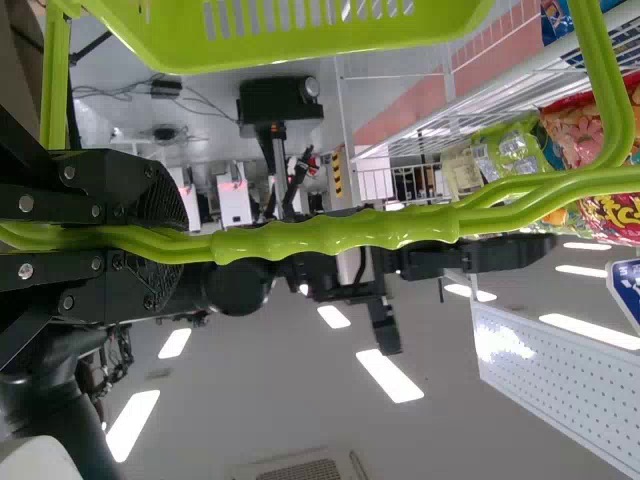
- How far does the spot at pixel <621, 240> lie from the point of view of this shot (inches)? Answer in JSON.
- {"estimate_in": 19.4}
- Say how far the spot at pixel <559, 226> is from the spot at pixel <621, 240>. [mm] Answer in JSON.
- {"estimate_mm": 111}
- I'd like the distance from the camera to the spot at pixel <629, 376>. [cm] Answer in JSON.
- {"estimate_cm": 52.3}
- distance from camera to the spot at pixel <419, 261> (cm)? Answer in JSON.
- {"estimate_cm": 40.3}
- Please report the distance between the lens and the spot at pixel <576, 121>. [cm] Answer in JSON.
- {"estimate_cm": 45.4}
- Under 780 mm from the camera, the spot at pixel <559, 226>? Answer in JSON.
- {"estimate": true}
